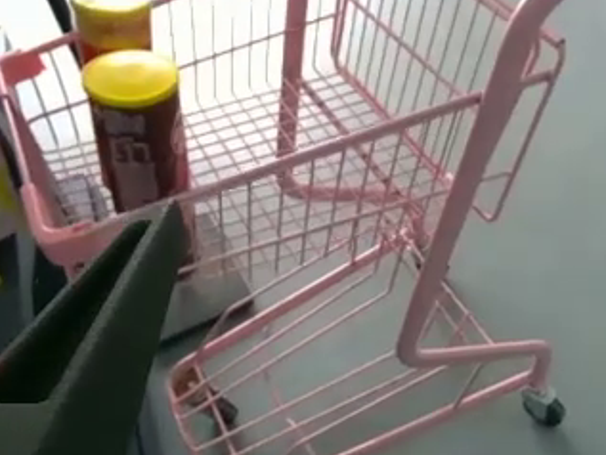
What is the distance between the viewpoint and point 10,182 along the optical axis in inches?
30.85

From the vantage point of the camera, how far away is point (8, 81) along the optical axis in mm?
694

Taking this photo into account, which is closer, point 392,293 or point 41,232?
point 41,232

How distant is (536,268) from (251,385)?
66.1 centimetres

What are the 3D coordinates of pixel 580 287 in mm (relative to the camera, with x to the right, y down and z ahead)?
(596, 131, 1293)

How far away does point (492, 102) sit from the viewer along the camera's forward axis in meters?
0.520

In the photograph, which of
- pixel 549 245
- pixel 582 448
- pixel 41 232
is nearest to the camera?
pixel 41 232

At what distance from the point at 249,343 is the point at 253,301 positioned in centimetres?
13.5

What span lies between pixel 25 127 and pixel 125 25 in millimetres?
159

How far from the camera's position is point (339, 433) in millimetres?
1111

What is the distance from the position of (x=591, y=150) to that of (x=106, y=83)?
1.405 m

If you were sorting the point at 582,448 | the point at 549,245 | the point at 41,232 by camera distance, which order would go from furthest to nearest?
the point at 549,245, the point at 582,448, the point at 41,232

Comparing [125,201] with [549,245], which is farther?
[549,245]

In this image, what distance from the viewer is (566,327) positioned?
4.056ft

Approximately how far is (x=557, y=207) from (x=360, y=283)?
535 mm

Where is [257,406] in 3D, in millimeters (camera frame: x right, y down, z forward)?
(-82, 329, 1159)

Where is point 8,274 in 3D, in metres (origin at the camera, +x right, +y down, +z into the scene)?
(-0.339, 0.056, 0.769)

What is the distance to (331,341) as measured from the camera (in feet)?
4.047

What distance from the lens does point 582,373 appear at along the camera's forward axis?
1.166 meters

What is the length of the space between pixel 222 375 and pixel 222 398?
76mm

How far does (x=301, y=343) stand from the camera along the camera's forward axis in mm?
1211

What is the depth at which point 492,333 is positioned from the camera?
1245 mm
